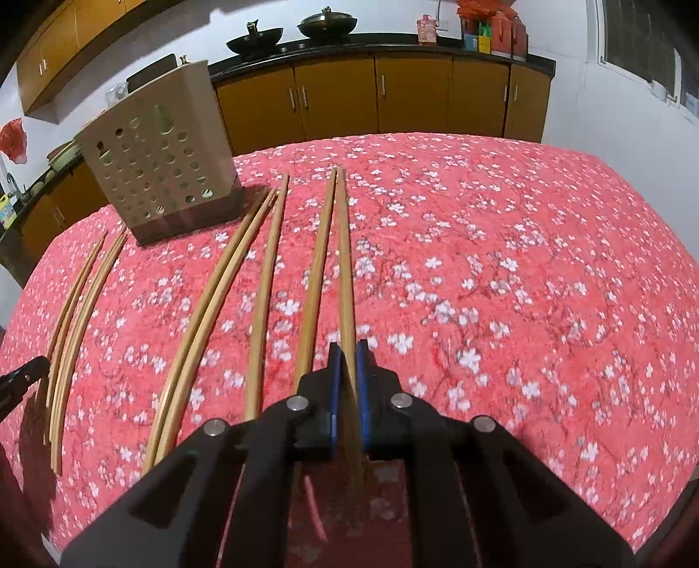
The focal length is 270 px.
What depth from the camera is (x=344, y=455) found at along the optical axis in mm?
100

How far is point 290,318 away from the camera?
5.85 inches

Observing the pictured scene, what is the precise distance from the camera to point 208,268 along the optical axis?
18.2 centimetres

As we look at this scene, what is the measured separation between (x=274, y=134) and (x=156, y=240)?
46.32 inches

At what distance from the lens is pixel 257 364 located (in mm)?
129

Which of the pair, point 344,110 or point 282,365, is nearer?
point 282,365

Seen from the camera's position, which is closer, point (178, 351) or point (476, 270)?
point (178, 351)

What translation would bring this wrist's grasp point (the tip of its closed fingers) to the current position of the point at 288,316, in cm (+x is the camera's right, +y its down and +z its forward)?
(-3.5, -1.8, 2.0)

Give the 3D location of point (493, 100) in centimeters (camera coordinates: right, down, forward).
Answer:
(82.3, -105.2, 109.3)

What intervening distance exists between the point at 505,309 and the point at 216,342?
0.170 meters

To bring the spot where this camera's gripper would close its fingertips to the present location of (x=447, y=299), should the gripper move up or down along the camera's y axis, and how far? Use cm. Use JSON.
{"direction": "up", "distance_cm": 2.8}

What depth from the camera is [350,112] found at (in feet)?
3.706

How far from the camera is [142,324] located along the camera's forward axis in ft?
0.500

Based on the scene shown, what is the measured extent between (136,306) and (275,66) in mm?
1247

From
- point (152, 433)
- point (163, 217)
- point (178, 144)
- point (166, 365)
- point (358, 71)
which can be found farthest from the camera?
point (358, 71)

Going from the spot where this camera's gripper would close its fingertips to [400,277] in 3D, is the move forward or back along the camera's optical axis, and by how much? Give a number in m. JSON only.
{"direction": "forward", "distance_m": 0.031}

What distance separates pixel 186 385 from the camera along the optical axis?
121mm

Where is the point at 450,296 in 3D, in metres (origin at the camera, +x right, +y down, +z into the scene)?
(0.059, 0.007, 0.148)

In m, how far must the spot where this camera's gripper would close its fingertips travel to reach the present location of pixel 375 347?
0.014

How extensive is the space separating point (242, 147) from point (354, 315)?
135.4cm

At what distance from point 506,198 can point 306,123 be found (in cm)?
121.9

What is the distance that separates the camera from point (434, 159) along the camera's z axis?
0.268 m

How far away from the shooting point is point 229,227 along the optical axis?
21.3cm

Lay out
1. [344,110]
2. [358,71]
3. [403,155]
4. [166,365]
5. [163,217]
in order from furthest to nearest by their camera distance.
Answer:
[344,110] > [358,71] > [403,155] > [163,217] > [166,365]

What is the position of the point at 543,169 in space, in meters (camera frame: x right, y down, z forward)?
(0.256, -0.152, 0.260)

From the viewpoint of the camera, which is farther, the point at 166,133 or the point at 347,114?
the point at 347,114
